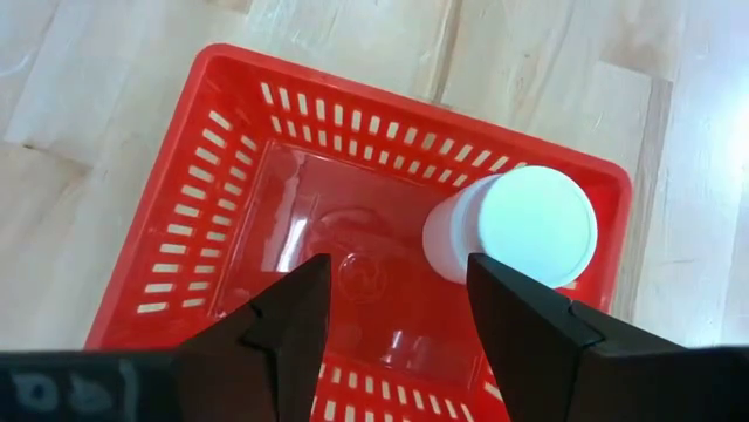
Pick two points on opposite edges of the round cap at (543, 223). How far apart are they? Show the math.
True size ≈ 3.4 cm
Opposite edges: (485, 194), (593, 248)
Apparent size = √((593 - 485)² + (248 - 194)²) = 121 px
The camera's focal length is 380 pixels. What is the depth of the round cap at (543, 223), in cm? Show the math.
Distance = focal length × true size / apparent size = 380 × 3.4 / 121 = 10.7 cm
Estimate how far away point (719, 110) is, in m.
0.192
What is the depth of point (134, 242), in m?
0.115
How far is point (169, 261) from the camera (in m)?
0.132
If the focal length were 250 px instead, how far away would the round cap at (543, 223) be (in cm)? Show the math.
Distance = focal length × true size / apparent size = 250 × 3.4 / 121 = 7.0 cm
